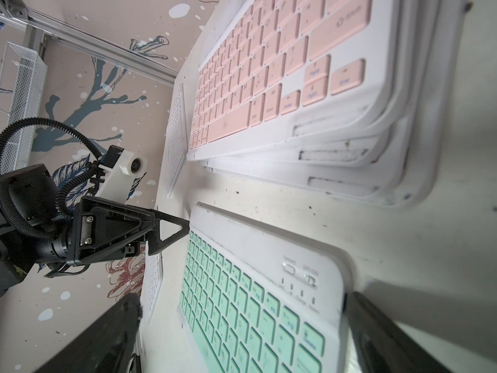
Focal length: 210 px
The TCP reaches the pink keypad at (x=252, y=74) after a tool-frame translation of 0.6 centimeters right, 8.6 centimeters up and 10.8 centimeters forward.
The mint-green keypad at (x=219, y=277) is located 12.3 centimeters from the end effector's fingertips.
